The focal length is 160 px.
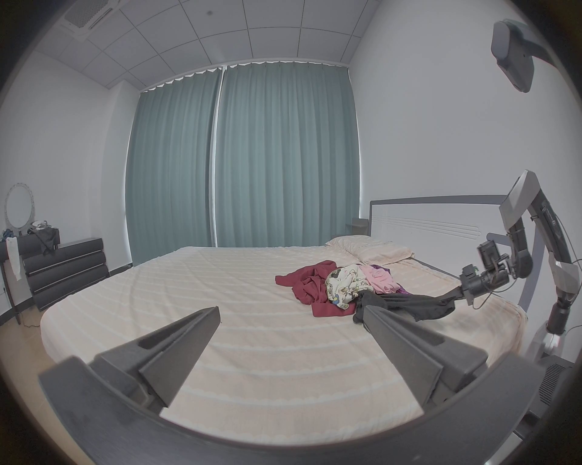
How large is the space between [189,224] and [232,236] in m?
0.599

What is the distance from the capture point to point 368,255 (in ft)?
3.161

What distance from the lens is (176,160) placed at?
167.1 cm

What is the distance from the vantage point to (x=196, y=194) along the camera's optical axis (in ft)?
5.752

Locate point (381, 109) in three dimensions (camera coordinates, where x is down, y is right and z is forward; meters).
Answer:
(-1.211, 0.900, 1.160)

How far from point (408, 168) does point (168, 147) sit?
2703 mm

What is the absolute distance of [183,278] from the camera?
2.490 feet

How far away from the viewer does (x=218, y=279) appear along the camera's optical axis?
30.86 inches

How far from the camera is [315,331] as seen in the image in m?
0.430

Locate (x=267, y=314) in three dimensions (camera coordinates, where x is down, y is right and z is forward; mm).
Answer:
(293, -80, 517)

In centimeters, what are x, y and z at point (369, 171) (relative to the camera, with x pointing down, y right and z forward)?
(-66.5, 88.2, 155.8)

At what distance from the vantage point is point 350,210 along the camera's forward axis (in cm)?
191.7

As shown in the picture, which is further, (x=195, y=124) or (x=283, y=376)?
(x=195, y=124)

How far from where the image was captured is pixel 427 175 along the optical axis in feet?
2.620

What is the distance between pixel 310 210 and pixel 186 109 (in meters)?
2.218

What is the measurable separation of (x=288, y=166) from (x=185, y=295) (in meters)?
1.631

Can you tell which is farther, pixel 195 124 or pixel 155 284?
pixel 195 124

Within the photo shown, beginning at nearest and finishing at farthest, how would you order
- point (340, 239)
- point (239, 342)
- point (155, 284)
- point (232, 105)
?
point (239, 342) < point (155, 284) < point (340, 239) < point (232, 105)

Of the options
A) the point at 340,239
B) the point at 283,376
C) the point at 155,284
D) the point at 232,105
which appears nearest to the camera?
the point at 283,376

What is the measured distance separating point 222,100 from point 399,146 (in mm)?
2127

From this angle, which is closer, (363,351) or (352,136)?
(363,351)

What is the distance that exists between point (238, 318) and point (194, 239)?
171.7cm

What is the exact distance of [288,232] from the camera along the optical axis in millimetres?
1875
